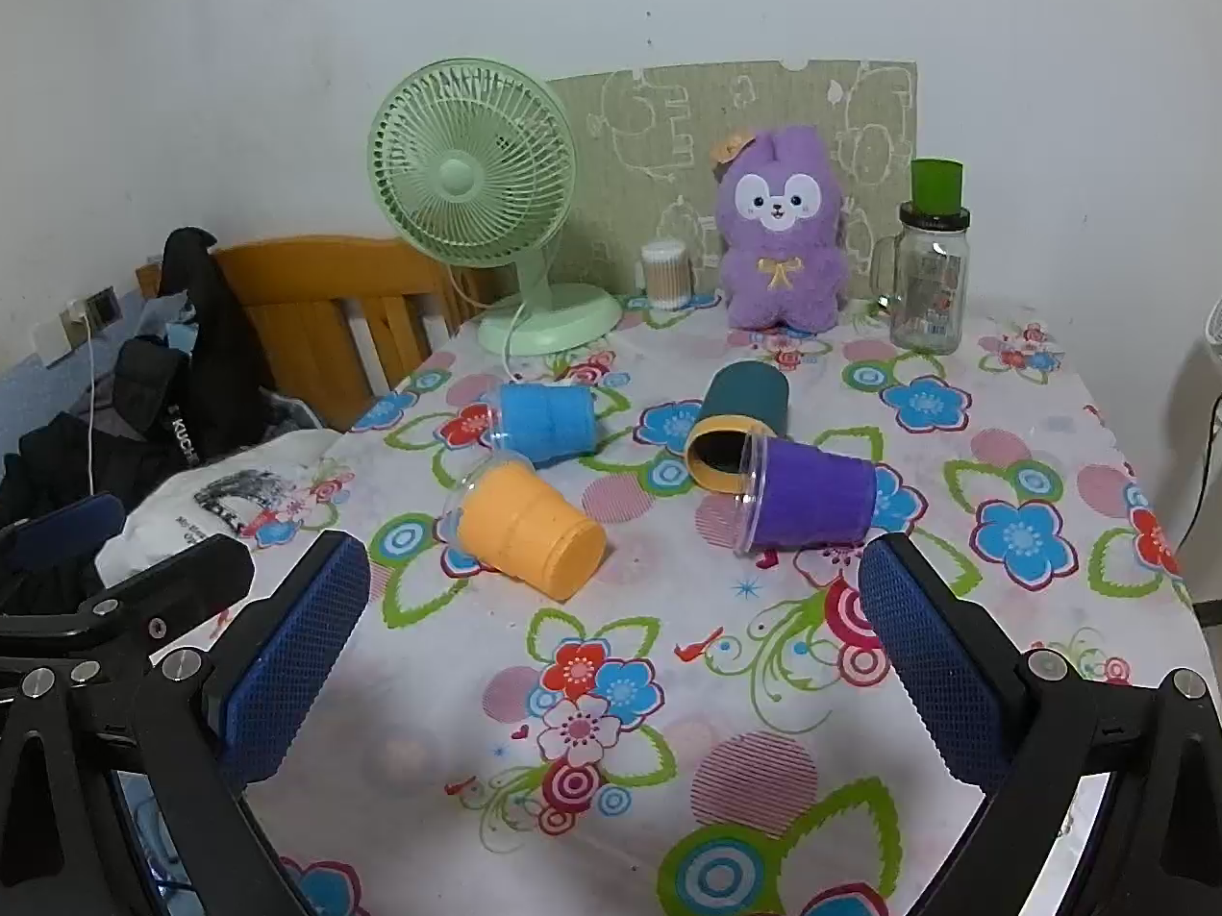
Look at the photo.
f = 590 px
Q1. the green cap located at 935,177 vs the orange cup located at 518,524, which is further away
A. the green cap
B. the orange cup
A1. A

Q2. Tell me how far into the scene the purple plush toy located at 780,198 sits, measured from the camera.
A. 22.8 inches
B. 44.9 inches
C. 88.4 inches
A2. A

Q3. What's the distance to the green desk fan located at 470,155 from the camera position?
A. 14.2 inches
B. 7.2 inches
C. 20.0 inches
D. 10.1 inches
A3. C

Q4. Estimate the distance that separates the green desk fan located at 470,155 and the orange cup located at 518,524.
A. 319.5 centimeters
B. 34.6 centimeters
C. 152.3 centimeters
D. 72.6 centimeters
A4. B

